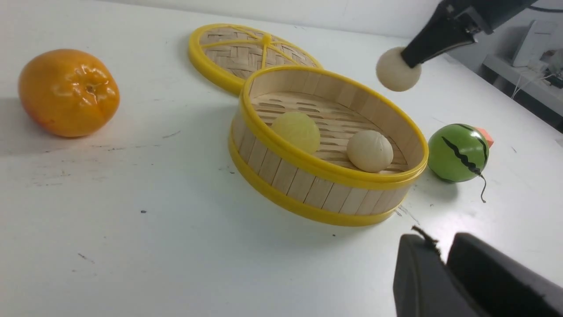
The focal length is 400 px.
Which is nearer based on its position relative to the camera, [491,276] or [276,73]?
[491,276]

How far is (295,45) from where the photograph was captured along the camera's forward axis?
2.524 feet

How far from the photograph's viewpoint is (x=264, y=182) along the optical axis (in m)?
0.395

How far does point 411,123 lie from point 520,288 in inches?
16.46

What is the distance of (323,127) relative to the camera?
0.483m

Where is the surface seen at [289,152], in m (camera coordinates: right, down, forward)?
(0.005, -0.010, 0.365)

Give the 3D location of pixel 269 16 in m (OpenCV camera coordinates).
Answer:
(-0.030, -0.303, 0.824)

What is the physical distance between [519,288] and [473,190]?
498mm

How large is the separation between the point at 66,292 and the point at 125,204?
8.9 cm

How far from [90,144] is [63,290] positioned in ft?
0.516

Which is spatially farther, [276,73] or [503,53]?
[503,53]

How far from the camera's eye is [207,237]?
33.6 cm

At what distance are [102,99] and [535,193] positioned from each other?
599mm

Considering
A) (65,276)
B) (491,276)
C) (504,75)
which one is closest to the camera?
(491,276)

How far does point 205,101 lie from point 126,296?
285 mm

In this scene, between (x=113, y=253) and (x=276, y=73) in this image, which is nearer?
(x=113, y=253)

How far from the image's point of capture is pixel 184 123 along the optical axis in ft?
1.489

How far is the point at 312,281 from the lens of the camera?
335mm

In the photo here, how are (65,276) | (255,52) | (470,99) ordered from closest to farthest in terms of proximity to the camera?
(65,276), (255,52), (470,99)

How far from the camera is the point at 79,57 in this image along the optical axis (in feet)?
1.154

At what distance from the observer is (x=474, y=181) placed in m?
0.567

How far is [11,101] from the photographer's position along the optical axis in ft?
1.278

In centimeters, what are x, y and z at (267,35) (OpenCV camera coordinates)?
(-2.5, -19.7, 61.1)
